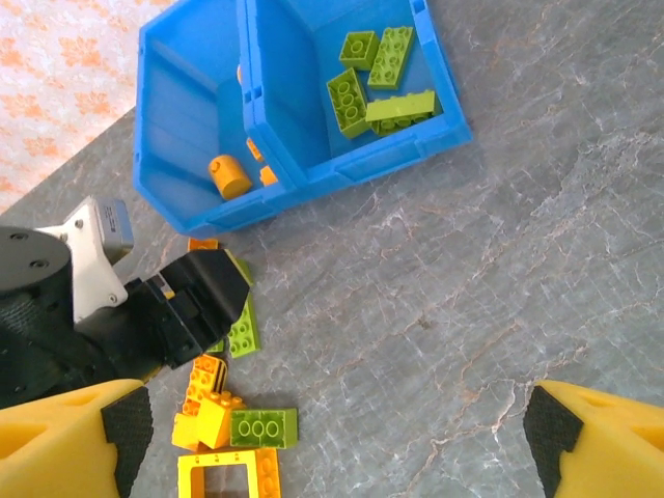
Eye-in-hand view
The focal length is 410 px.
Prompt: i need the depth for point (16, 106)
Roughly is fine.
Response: approx. 60 centimeters

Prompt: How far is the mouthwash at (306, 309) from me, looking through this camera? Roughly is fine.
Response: not in frame

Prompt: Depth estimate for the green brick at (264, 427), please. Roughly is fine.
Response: approx. 37 centimeters

